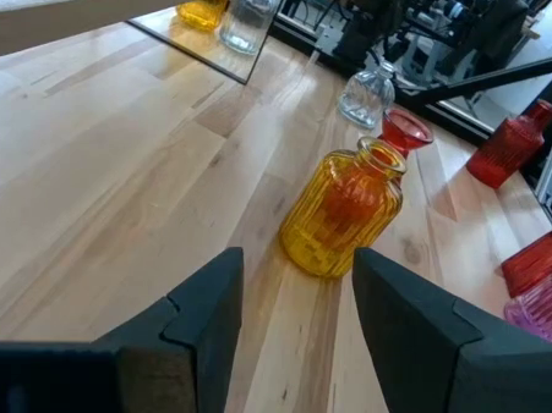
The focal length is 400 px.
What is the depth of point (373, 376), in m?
0.239
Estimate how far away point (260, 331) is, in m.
0.231
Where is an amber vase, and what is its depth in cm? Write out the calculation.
Location: (348, 205)
Endpoints: (299, 267), (389, 146)
Size in pixels = sqrt((389 - 299)**2 + (267 - 146)**2) = 151 px
Real size ~ 10.1 cm
Distance = focal length * real size / size in pixels = 400 * 10.1 / 151 = 26.8 cm
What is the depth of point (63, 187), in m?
0.249
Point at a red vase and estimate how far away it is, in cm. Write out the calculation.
Location: (514, 143)
Endpoints: (499, 127), (529, 157)
Size in pixels = sqrt((529 - 499)**2 + (157 - 127)**2) = 42 px
Real size ~ 5.7 cm
Distance = focal length * real size / size in pixels = 400 * 5.7 / 42 = 54.3 cm
